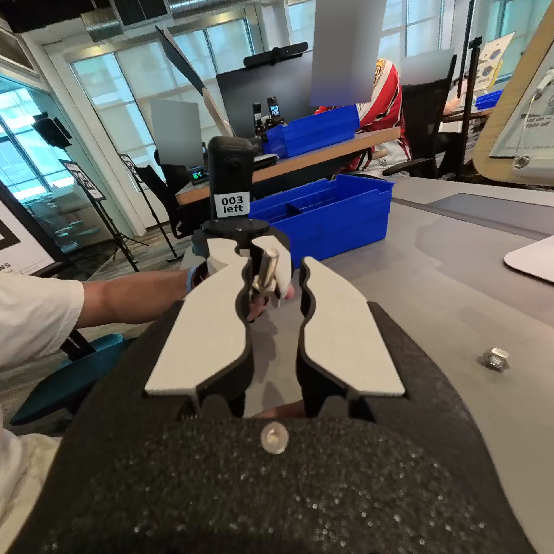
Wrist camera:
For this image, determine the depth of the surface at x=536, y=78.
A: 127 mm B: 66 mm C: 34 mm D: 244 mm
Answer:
D
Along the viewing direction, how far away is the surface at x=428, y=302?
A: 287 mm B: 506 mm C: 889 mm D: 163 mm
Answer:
A
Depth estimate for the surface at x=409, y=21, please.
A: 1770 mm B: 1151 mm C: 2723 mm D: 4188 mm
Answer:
D
